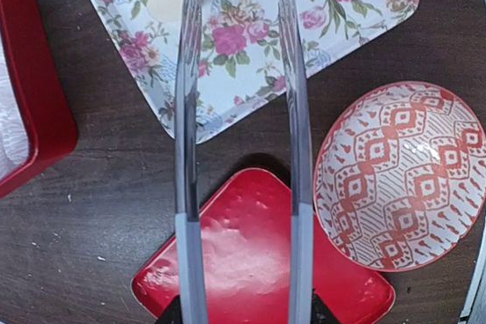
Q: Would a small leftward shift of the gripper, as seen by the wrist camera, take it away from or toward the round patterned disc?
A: away from
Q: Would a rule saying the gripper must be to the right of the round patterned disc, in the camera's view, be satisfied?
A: no
